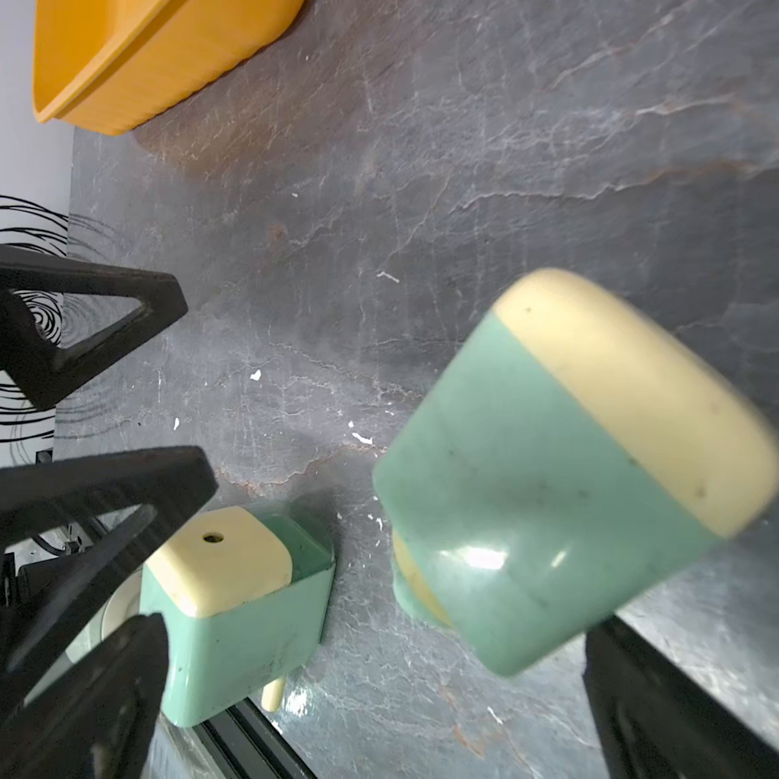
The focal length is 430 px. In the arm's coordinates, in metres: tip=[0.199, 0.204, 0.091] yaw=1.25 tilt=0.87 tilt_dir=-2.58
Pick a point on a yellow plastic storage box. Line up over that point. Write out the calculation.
Yellow plastic storage box: at (124, 55)
Where the gripper would land: (534, 546)
Offset right in the image ~ -0.227 m
Offset up in the image ~ 0.249 m
Image right, in the arm's axes = (cos(yaw), sin(yaw)) = (cos(1.25), sin(1.25)) = (0.315, 0.949)
Image up, in the arm's axes = (-sin(yaw), cos(yaw)) = (-0.949, 0.315)
Move = offset right * image right + offset up * image up = -0.227 * (0.315, 0.949) + 0.249 * (-0.949, 0.315) = (-0.308, -0.137) m
Goal = tip + move = (0.199, 0.204) + (-0.308, -0.137) = (-0.109, 0.067) m
Length of the move = sqrt((-0.308)**2 + (-0.137)**2) = 0.337 m
Lined up before moving (within 0.02 m)? 0.337 >= 0.02, so no
